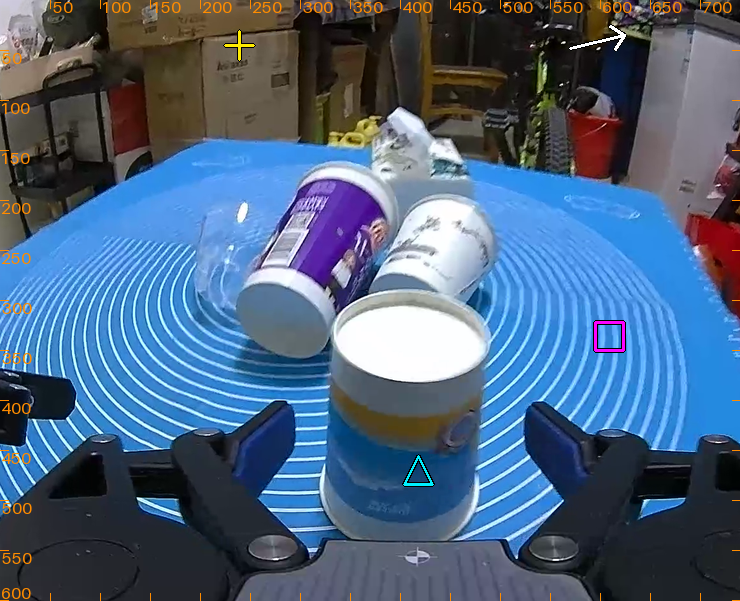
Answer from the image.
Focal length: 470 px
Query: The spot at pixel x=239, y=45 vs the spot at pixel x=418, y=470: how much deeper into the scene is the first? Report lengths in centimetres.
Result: ~88.6 centimeters
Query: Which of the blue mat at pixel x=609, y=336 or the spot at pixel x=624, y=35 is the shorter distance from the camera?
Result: the blue mat at pixel x=609, y=336
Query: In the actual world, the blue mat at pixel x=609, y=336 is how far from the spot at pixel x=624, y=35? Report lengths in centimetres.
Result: ~196.2 centimeters
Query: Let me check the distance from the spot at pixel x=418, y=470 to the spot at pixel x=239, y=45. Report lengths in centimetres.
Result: ~117.4 centimeters
